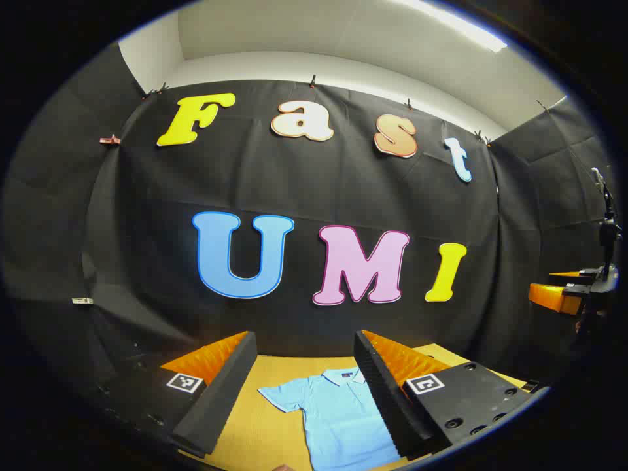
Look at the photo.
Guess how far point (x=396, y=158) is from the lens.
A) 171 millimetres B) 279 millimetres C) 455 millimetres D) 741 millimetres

D)

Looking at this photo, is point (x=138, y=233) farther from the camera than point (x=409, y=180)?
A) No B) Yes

A)

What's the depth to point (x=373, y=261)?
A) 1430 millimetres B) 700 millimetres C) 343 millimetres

B)

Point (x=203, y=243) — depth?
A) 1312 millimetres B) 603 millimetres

B)

